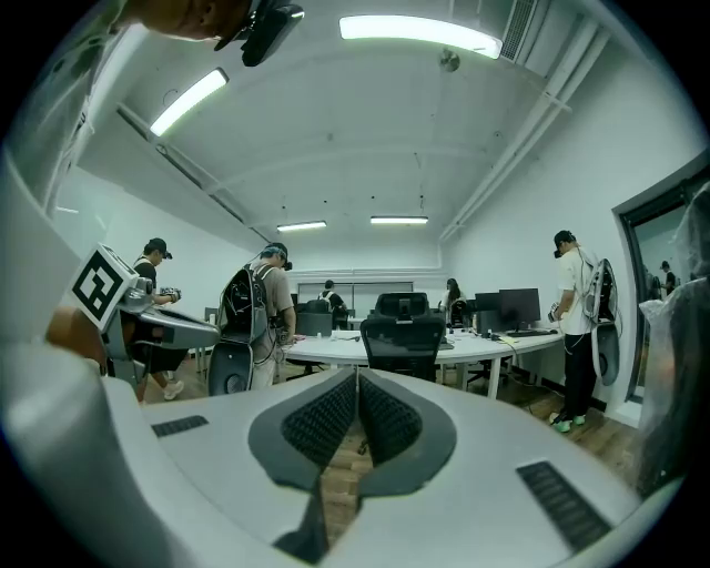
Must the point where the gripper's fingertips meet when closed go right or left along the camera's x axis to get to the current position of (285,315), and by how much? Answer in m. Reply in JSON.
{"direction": "left", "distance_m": 0.495}

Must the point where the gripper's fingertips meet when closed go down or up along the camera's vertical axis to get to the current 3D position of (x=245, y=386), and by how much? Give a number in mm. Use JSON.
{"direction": "down", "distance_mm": 562}

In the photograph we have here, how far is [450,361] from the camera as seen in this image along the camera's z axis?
100.4 cm

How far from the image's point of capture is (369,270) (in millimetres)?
4570

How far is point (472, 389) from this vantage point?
172.6cm

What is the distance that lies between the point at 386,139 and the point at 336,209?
2.140 m

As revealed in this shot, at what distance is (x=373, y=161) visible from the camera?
2491 millimetres

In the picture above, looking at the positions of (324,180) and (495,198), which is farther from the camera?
(324,180)

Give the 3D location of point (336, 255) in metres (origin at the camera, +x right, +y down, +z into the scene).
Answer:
(-0.580, -0.821, 4.768)

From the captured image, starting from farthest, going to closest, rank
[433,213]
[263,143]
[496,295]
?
[433,213]
[263,143]
[496,295]

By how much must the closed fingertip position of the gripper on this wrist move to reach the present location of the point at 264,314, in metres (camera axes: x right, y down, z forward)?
(-0.585, 0.143, 0.881)

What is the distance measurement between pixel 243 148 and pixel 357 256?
360.8cm

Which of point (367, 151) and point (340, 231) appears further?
point (340, 231)

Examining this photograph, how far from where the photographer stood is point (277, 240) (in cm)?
506.8

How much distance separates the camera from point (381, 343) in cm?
100.8

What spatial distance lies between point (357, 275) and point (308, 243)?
1.805 metres

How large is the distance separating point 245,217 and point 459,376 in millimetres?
5746

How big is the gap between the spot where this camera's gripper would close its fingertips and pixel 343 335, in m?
1.806

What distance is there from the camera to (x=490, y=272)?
2.505m

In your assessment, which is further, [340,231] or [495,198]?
[340,231]

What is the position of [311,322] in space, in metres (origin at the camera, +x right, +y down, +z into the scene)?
(-0.489, 0.410, 1.736)

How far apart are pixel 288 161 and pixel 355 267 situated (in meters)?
3.047

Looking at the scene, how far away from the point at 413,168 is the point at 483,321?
2.704 meters

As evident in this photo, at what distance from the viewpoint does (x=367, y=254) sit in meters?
4.648

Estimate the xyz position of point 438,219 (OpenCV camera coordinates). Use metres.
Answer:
(2.211, -1.755, 4.087)

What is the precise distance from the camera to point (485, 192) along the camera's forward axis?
7.243 ft

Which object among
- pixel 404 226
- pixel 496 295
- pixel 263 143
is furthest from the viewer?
pixel 404 226
